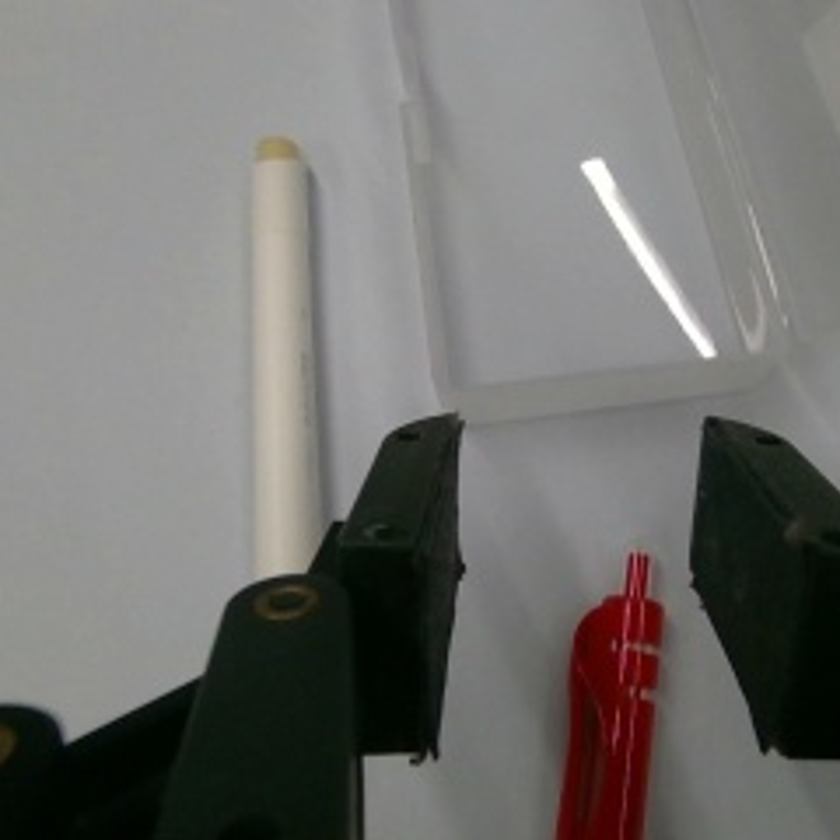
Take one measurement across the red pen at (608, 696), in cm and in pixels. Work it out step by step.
True size ~ 1.5 cm
Endpoints: (570, 693), (653, 701)
Size in the image = sqrt((653 - 570)**2 + (701 - 693)**2) = 83 px
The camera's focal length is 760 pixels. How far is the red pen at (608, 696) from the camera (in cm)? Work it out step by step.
Distance = focal length * true size / size in the image = 760 * 1.5 / 83 = 13.7 cm
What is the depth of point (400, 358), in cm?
17.0
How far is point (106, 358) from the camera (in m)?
0.17
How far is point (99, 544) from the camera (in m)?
0.15
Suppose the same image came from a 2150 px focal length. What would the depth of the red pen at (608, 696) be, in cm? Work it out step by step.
Distance = focal length * true size / size in the image = 2150 * 1.5 / 83 = 38.9 cm
